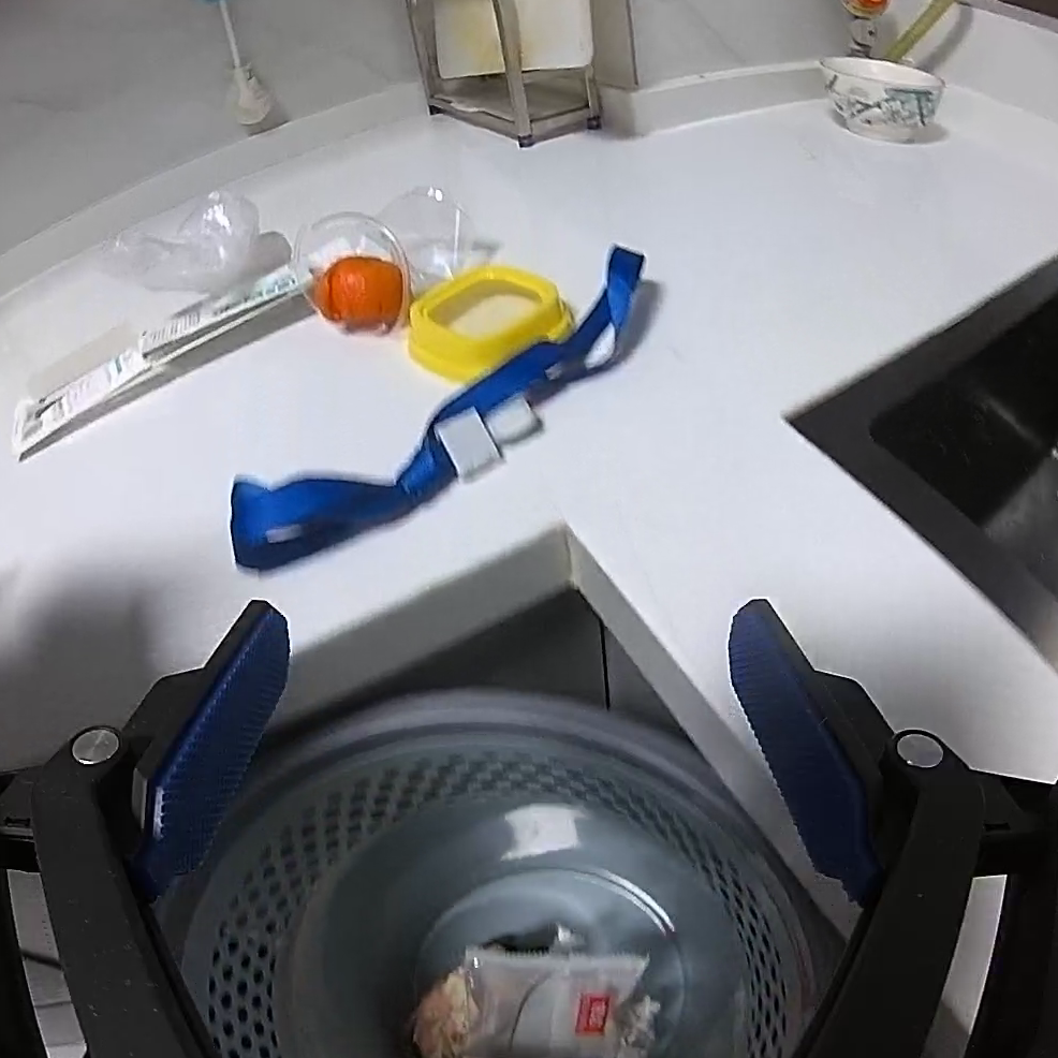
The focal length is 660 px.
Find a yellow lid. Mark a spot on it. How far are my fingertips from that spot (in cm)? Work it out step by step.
Where the fingertips would meet: at (514, 635), depth ≈ 12.9 cm
Yellow lid: at (460, 348), depth ≈ 28.1 cm
Forward = object depth - fingertip depth = 28.1 - 12.9 = 15.2 cm
Right of the fingertips ≈ -2.2 cm
Down from the fingertips ≈ -8.2 cm
Total distance = √(forward² + right² + down²) = √(15.2² + (-2.2)² + (-8.2)²) = 17.4 cm
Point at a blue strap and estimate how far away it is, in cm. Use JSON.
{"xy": [288, 523], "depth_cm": 20.9}
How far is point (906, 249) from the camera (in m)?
0.32
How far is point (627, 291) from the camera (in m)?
0.28
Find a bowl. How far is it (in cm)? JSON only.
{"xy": [883, 101], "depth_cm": 42.1}
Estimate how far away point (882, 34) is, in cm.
48.0
